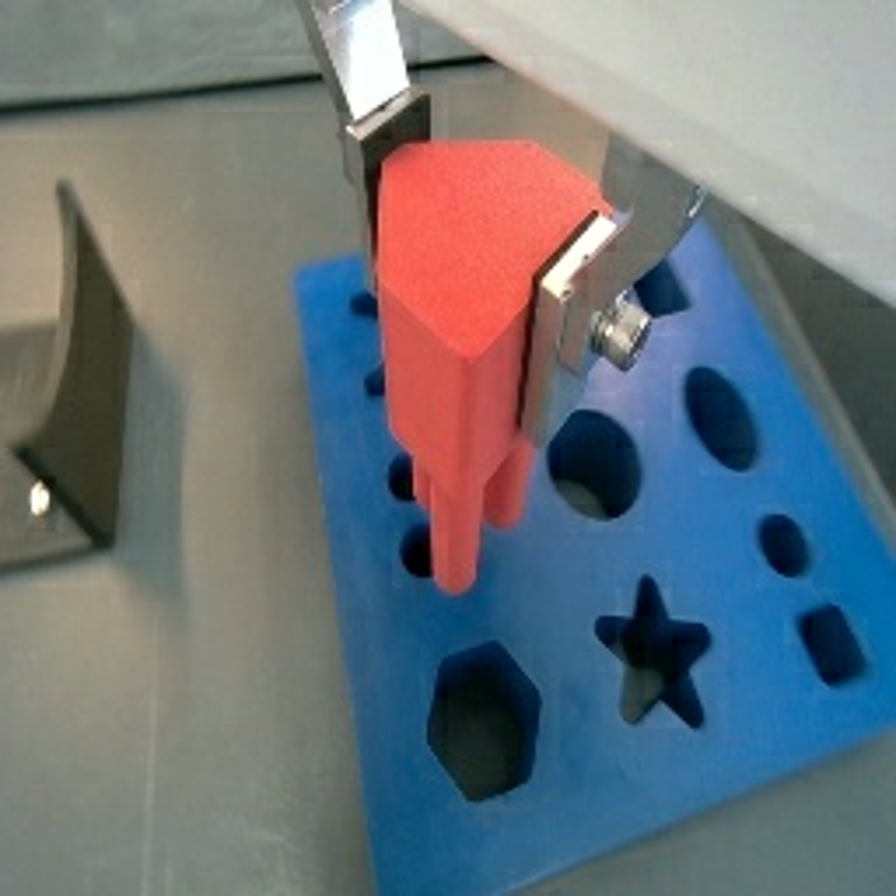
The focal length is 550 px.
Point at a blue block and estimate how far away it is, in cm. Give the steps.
Pixel: (705, 607)
Edge pixels: (339, 586), (866, 516)
Size in the image = sqrt((866 - 339)**2 + (586 - 516)**2) = 532 px
Actual size ~ 22.9 cm
Depth = focal length * actual size / size in the image = 550 * 22.9 / 532 = 23.7 cm
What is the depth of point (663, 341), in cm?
27.4
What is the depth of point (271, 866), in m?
0.221
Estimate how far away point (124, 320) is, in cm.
31.9
